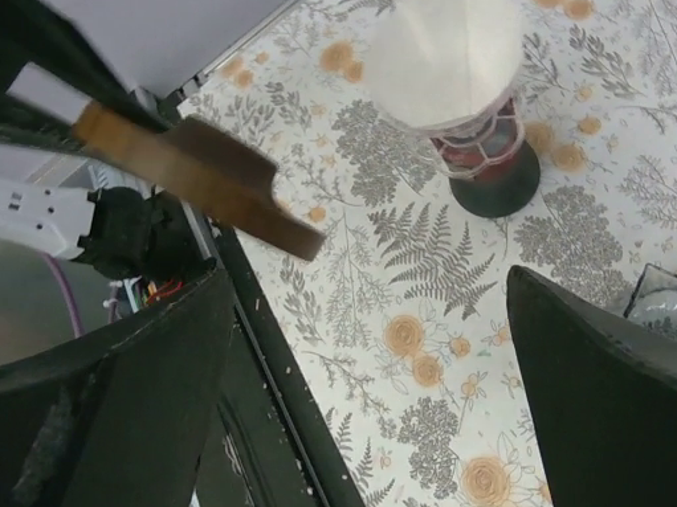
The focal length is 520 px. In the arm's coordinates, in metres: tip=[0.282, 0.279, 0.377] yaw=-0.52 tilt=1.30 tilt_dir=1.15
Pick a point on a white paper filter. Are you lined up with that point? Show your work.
White paper filter: pixel (443, 61)
Spot straight below the gripper: (519, 386)
Gap right in the image ~ 0.000 m
Gap up in the image ~ 0.182 m
Image right, in the arm's axes = (cos(yaw), sin(yaw)) = (cos(-0.52), sin(-0.52)) = (0.868, -0.497)
Image up, in the arm's axes = (-sin(yaw), cos(yaw)) = (0.497, 0.868)
Move = gap right * image right + gap up * image up = 0.000 * (0.868, -0.497) + 0.182 * (0.497, 0.868) = (0.090, 0.158) m
Target = tip + move = (0.282, 0.279) + (0.090, 0.158) = (0.372, 0.437) m
Distance to move = sqrt(0.090**2 + 0.158**2) = 0.182 m
Lined up (within 0.02 m)? 0.182 >= 0.02, so no
